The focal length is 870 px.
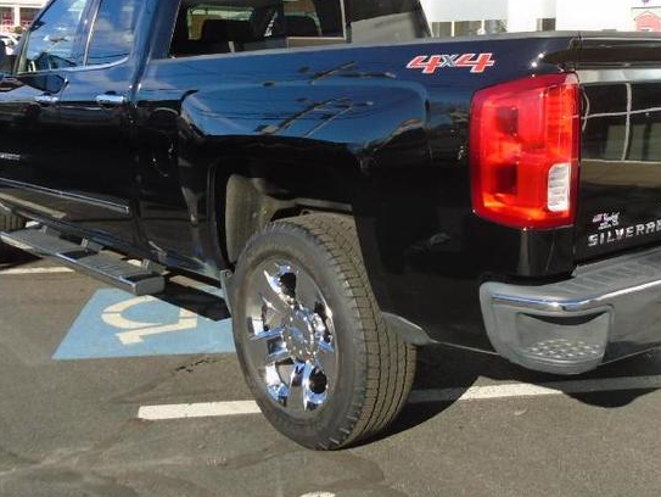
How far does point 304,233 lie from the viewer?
11.3 ft

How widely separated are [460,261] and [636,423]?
1.57 metres

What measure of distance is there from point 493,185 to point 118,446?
2031 millimetres

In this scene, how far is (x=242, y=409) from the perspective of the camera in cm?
412

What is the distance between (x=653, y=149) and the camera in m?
2.99

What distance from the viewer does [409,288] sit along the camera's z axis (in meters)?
3.05

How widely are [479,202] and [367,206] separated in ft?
1.68

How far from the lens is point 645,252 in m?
3.08

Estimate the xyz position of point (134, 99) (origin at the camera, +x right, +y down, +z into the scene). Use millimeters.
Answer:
(-967, -739, 4330)

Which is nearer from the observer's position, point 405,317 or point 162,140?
point 405,317

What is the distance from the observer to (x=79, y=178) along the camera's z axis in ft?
16.5

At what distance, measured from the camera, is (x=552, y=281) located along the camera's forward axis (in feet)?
9.11

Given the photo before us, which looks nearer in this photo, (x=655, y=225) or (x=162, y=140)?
(x=655, y=225)

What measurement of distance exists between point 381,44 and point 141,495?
1.90 m

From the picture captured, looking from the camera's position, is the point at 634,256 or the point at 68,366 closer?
the point at 634,256

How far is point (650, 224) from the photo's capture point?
3.09 metres

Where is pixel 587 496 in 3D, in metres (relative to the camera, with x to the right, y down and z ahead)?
(0.95, 0.91, 3.26)

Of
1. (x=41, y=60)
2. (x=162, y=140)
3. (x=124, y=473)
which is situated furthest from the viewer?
(x=41, y=60)

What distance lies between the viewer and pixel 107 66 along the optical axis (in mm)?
4643

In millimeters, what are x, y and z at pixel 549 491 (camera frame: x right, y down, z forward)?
(822, 907, 3306)

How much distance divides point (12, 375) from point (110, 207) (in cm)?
99

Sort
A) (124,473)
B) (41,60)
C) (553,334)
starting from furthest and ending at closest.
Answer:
(41,60)
(124,473)
(553,334)

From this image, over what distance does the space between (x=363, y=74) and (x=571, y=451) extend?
1.78 meters
